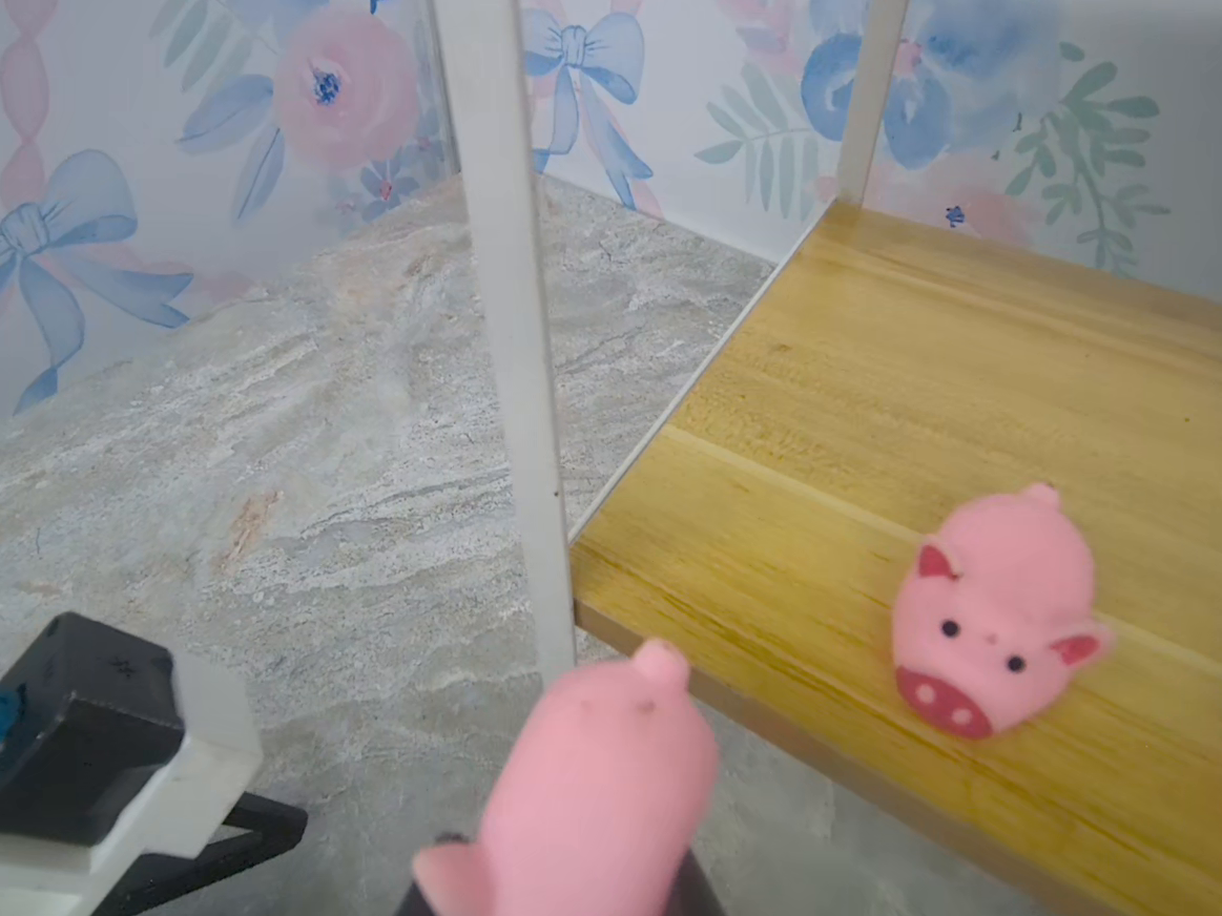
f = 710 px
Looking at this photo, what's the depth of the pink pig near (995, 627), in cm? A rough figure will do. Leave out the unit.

13

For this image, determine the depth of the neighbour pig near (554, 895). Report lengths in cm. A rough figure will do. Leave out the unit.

8

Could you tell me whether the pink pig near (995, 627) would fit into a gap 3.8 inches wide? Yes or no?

yes

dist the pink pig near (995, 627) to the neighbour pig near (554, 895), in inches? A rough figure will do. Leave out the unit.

4

